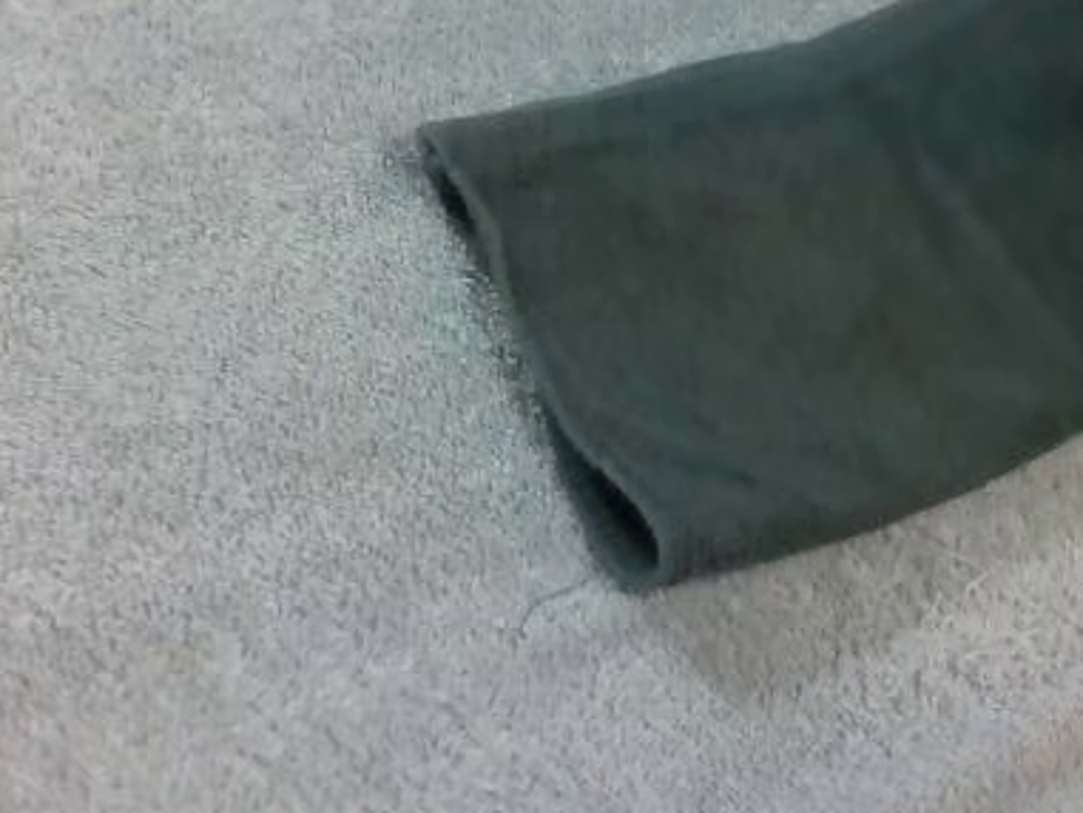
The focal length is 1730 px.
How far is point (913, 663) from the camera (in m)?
0.398
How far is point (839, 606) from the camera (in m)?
0.393
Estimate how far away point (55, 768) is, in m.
0.291
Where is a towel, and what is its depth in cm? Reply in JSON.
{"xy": [825, 277], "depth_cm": 42.3}
